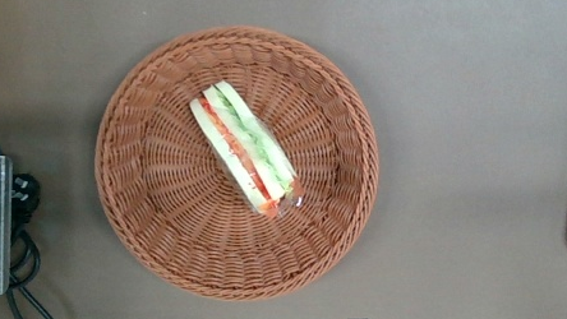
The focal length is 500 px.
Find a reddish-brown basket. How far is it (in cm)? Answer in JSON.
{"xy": [179, 215], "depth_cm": 56.7}
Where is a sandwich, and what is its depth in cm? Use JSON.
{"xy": [247, 148], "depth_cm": 46.4}
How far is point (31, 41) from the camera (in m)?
0.533
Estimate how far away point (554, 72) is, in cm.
53.9
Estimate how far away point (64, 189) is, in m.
0.573
